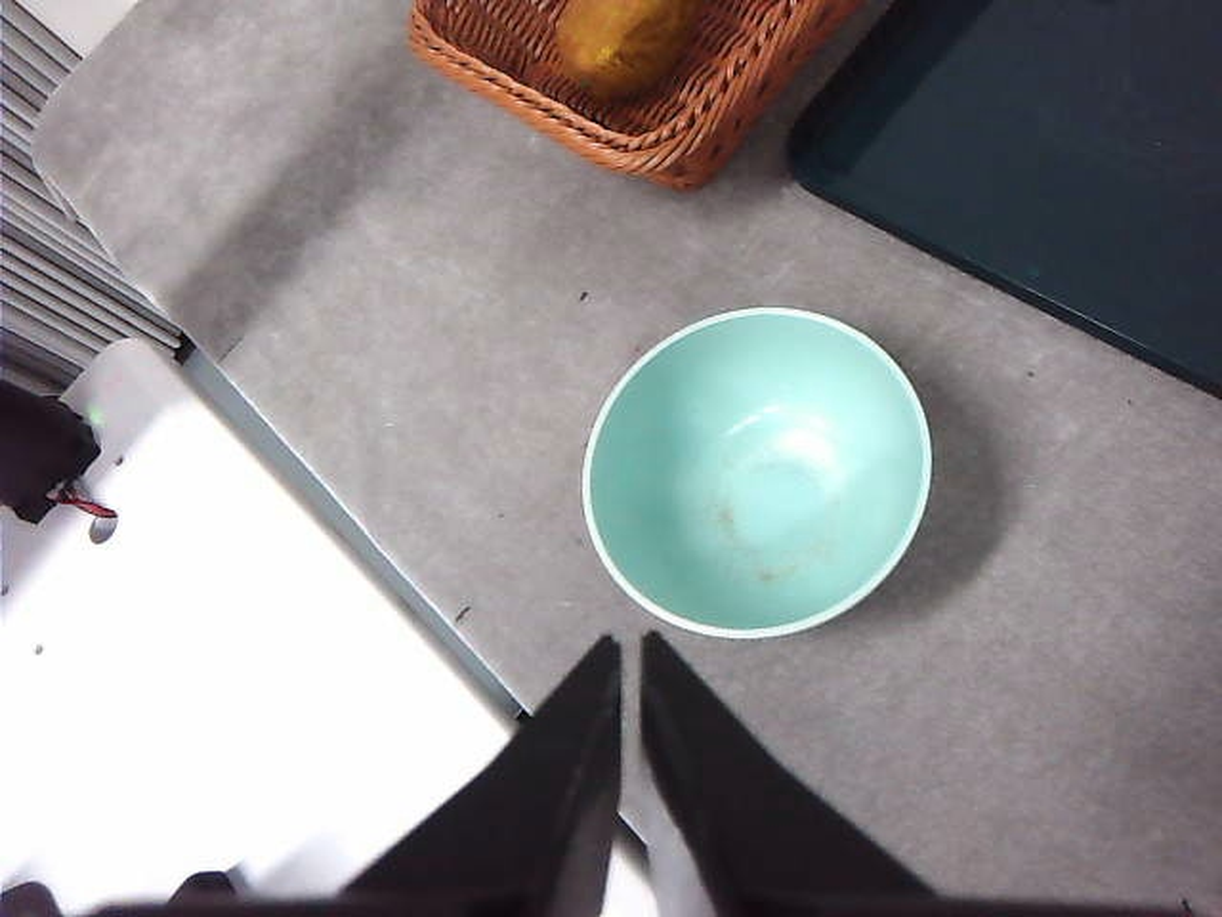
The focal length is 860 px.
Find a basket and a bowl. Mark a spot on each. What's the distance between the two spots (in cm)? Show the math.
Basket: pixel (673, 134), depth: about 34.7 cm
Bowl: pixel (760, 457), depth: about 34.9 cm
Difference across the image: about 13.5 cm
Depth difference = 34.9 - 34.7 = 0.2 cm
Distance = sqrt(difference across the image^2 + depth difference^2) = sqrt(13.5^2 + 0.2^2) = 13.5 cm
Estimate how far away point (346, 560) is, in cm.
40.5
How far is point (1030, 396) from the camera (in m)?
0.324
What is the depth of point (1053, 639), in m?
0.293
